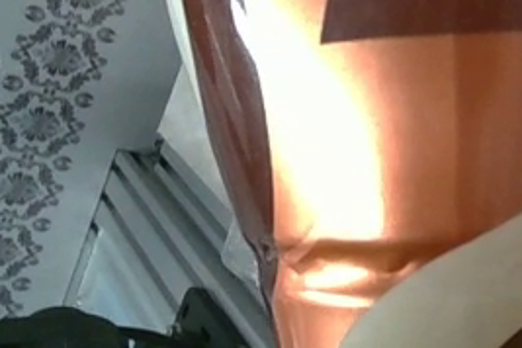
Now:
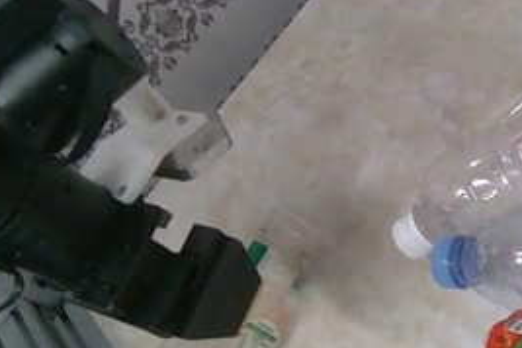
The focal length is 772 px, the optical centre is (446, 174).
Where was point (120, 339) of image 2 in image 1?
[218, 179]
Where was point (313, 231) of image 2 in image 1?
out of view
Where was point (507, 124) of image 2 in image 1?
out of view
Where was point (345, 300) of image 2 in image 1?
hidden
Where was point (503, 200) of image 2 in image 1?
out of view
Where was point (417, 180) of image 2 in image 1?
out of view
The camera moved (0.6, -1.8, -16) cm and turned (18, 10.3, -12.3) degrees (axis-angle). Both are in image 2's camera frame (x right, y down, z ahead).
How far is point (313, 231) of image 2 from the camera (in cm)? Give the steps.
Same point in image 1: out of view, so can't triangulate
Depth by eye: about 57.1 cm
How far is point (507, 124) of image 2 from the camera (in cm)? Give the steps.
Same point in image 1: out of view, so can't triangulate
Depth by eye: about 48.2 cm
